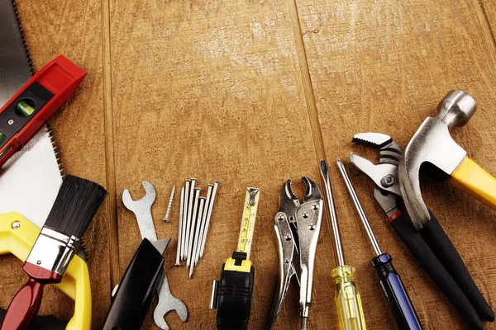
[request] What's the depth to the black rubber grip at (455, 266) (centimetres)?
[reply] 65.7 cm, roughly.
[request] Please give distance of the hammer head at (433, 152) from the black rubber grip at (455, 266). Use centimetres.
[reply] That's roughly 11.3 cm.
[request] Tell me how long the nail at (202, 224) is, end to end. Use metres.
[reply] Estimated 0.083 m.
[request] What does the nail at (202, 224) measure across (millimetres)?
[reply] About 3 mm.
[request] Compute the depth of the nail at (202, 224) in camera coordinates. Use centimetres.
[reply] Depth: 70.4 cm.
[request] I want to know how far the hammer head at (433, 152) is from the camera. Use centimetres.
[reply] I'd estimate 68.2 cm.
